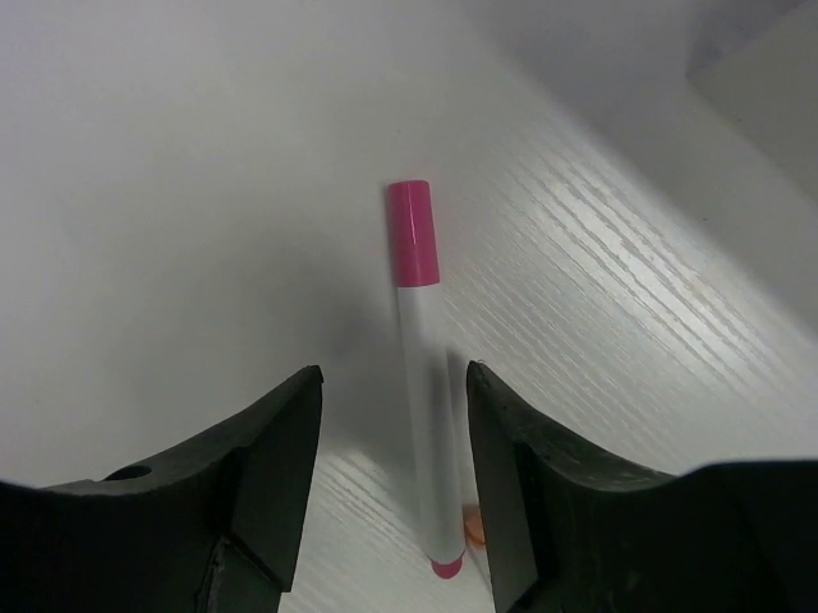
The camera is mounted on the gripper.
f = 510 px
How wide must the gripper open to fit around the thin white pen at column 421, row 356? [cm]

1.3cm.

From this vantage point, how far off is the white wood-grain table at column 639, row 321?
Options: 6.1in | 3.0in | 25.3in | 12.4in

6.1in

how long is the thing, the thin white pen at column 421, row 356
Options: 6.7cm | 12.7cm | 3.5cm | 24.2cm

12.7cm

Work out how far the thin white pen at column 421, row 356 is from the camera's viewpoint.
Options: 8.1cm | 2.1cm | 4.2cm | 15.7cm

15.7cm

